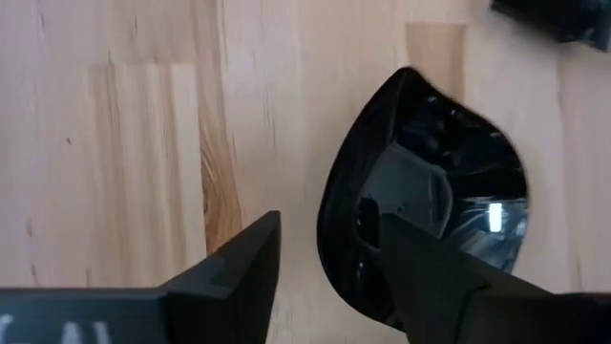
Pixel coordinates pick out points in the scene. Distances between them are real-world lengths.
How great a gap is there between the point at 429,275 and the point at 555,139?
0.141 metres

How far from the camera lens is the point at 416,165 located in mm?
127

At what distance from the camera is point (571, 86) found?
0.536ft

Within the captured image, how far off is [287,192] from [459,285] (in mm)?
84

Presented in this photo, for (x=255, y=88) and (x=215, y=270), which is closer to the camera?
(x=215, y=270)

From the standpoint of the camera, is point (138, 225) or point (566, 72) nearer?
point (138, 225)

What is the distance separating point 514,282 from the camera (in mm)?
62

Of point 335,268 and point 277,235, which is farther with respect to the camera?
point 335,268

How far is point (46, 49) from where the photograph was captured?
119 mm

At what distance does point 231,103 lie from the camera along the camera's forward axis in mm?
131

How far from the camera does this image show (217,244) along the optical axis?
0.425ft

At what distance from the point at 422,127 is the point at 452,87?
4.5 cm

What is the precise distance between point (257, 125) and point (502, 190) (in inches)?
4.15

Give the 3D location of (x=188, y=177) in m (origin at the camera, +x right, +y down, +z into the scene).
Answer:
(-0.049, 0.001, 0.128)

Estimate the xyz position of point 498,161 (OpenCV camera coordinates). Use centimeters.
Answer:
(7.6, -0.5, 12.2)

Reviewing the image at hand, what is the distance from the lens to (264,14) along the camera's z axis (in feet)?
0.442

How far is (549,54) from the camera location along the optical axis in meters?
0.161

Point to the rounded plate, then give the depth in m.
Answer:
(426,206), 0.128 m
